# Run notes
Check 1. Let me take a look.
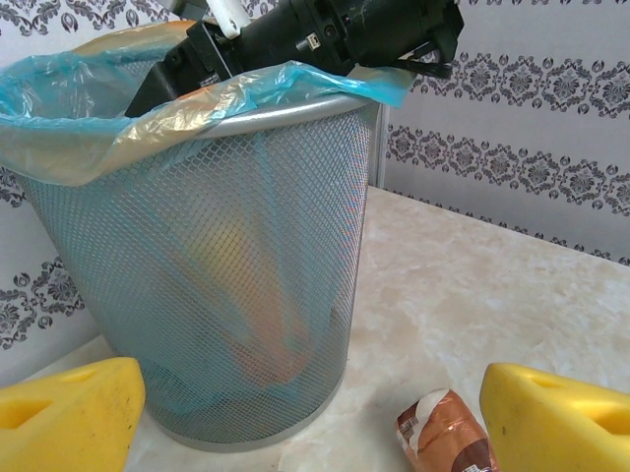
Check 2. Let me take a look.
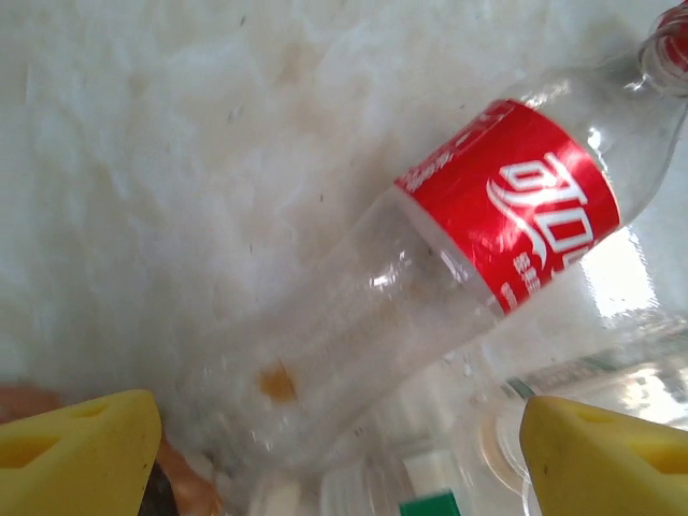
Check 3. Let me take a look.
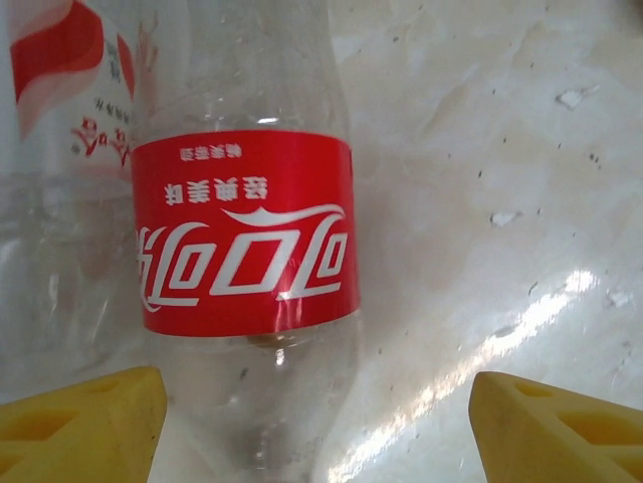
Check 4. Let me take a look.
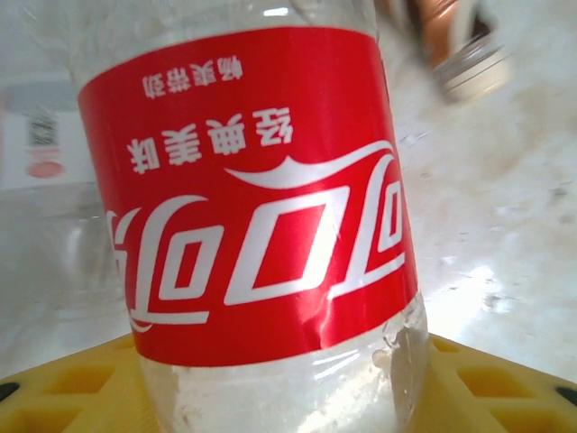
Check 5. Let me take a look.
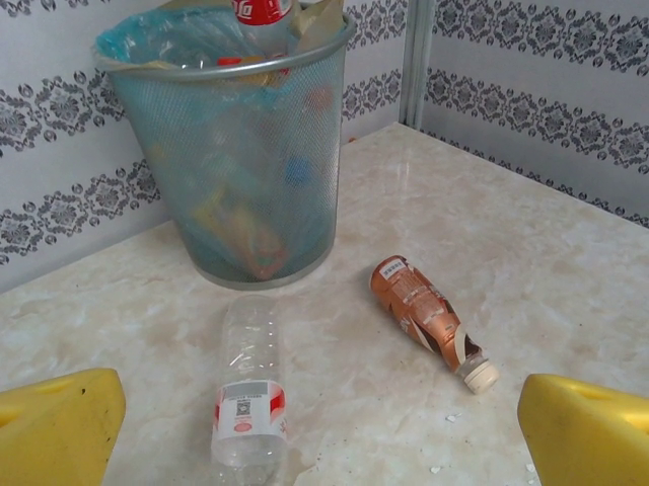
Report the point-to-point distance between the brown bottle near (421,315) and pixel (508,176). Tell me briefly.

I get 0.402 m.

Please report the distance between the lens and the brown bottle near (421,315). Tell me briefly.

Roughly 0.411 m.

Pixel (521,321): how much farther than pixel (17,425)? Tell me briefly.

Something like 0.391 m.

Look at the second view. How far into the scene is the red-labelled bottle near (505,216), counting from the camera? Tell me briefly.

It's 0.122 m away.

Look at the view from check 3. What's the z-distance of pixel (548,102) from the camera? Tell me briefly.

That's 0.146 m.

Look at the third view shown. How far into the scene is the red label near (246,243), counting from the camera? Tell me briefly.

It's roughly 0.087 m from the lens.

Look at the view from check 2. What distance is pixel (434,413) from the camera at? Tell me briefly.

About 0.182 m from the camera.

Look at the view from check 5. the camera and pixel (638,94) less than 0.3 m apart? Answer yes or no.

No

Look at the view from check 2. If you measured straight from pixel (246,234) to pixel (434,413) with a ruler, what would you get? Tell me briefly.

Around 0.117 m.

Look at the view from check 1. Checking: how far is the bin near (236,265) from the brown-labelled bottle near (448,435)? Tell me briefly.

Looks like 0.193 m.

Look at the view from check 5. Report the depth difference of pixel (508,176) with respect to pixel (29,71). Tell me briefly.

0.238 m behind.

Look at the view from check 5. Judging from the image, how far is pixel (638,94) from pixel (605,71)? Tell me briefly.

Approximately 0.056 m.

